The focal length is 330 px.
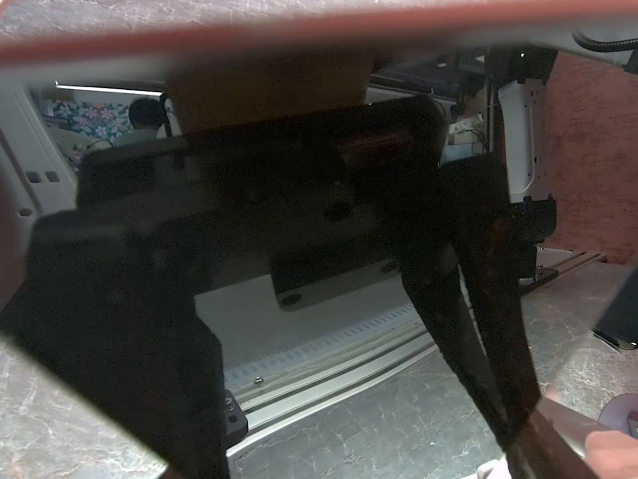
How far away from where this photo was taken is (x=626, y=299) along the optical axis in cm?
17.6

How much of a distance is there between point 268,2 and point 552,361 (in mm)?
345

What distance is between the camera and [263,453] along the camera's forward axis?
211mm

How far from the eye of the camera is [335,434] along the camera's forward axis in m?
0.21

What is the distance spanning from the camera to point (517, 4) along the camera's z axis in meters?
0.29

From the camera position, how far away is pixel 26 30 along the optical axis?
0.893ft

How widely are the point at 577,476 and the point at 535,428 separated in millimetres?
13

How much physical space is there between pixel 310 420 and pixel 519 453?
0.15 m

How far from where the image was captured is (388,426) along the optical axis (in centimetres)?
21.4

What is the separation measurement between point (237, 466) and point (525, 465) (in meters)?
0.18

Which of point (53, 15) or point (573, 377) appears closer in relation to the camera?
point (573, 377)

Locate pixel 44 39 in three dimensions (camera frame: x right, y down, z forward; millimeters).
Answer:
(-192, -135, 270)

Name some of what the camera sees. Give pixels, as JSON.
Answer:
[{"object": "phone", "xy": [286, 245]}]

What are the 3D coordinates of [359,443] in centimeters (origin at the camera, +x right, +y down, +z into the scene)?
(2.6, 11.7, 21.2)

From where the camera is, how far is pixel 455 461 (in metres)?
0.21

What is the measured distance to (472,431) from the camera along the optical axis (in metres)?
0.21
